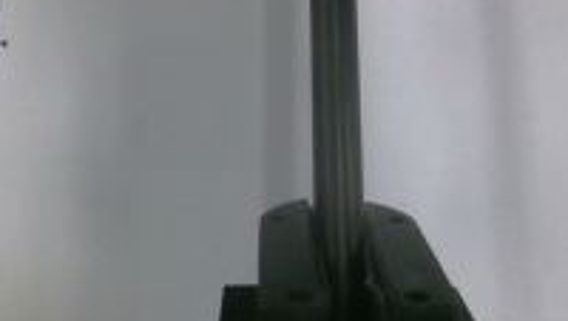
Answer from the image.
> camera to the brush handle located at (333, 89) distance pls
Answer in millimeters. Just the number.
98
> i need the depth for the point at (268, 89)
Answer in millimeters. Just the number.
164
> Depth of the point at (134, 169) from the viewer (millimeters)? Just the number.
166
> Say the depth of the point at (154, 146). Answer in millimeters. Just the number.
166
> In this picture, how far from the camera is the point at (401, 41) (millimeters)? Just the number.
161
